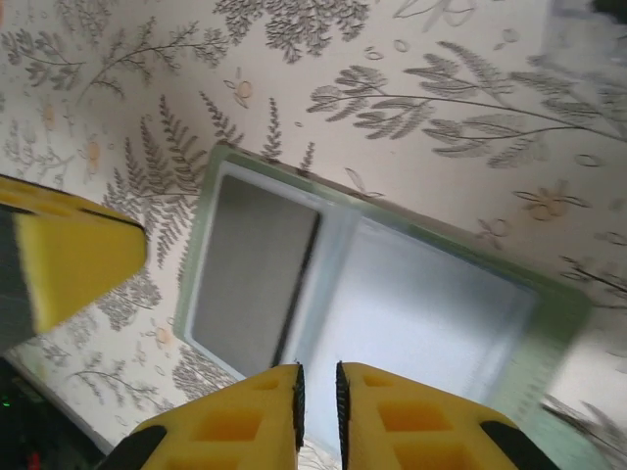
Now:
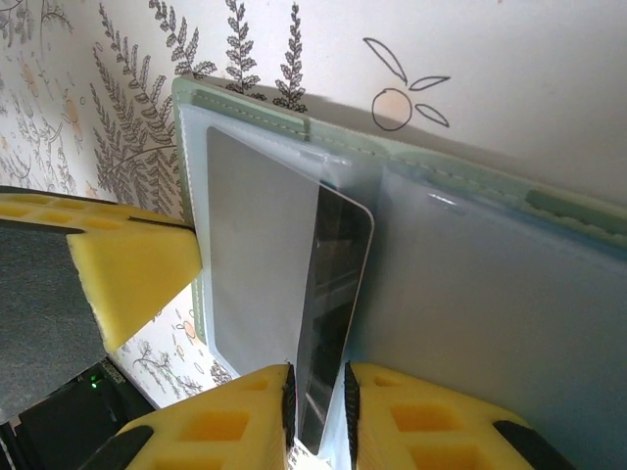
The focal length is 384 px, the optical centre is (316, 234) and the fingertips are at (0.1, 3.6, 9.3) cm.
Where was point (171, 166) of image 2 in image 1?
[190, 208]
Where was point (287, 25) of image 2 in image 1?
[307, 141]
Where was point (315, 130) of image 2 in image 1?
[316, 187]
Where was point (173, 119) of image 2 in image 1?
[204, 178]
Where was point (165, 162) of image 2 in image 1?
[185, 204]
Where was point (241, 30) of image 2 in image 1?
[275, 134]
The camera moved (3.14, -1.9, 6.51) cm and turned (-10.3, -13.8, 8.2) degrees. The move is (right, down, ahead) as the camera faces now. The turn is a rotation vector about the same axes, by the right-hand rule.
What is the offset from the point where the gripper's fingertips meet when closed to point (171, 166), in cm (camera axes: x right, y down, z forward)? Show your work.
In image 1: (190, 208)
Lens distortion: small
Without the rotation = (190, 208) rotated by (10.3, 13.8, -8.2) degrees = (278, 152)
Shift in x = 278 - 171 = 107 px
Pixels from centre = 278 - 316 = -38 px
Depth = (focal length * move right - pixels from centre * move ahead) / shift = (384 * 3.14 - (-38) * 6.51) / 107 = (1205.76 - (-247.38)) / 107 = 1453.14 / 107 = 13.6 cm
Right of the camera = (x - centre x) * depth / focal length = (171 - 316) * 13.6 / 384 = -5.1 cm
Down from the camera = (y - centre y) * depth / focal length = (166 - 234) * 13.6 / 384 = -2.4 cm
From the fingertips = (right, down, depth) - fingertips = (-5.1, -2.4, 13.6) - (0.1, 3.6, 9.3) = (-5.2, -6.0, 4.3) cm
Between the fingers? no
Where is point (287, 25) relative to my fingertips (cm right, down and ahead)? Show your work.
In image 1: (307, 141)
Lens distortion: small
Without the rotation = (307, 141) rotated by (10.3, 13.8, -8.2) degrees = (383, 56)
Shift in x = 383 - 287 = 96 px
Pixels from centre = 383 - 316 = 67 px
Depth = (focal length * move right - pixels from centre * move ahead) / shift = (384 * 3.14 - 67 * 6.51) / 96 = (1205.76 - 436.17) / 96 = 769.59 / 96 = 8.0 cm
Right of the camera = (x - centre x) * depth / focal length = (287 - 316) * 8.0 / 384 = -0.6 cm
Down from the camera = (y - centre y) * depth / focal length = (25 - 234) * 8.0 / 384 = -4.4 cm
From the fingertips = (right, down, depth) - fingertips = (-0.6, -4.4, 8.0) - (0.1, 3.6, 9.3) = (-0.7, -8.0, -1.3) cm
Between the fingers? no
